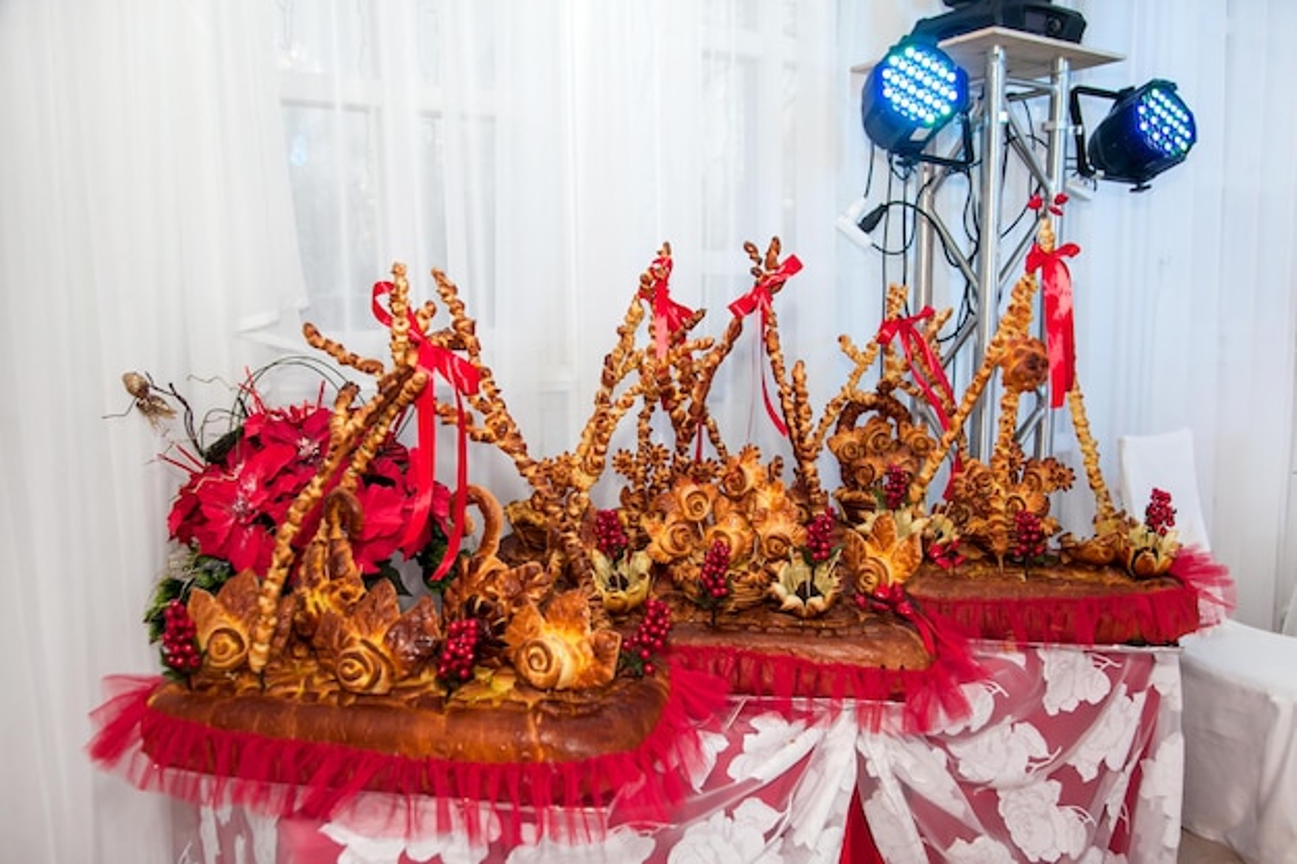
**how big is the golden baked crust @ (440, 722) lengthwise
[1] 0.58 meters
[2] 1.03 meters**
1

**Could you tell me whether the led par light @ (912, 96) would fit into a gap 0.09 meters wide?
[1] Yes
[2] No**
2

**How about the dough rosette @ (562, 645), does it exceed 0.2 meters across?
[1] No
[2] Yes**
1

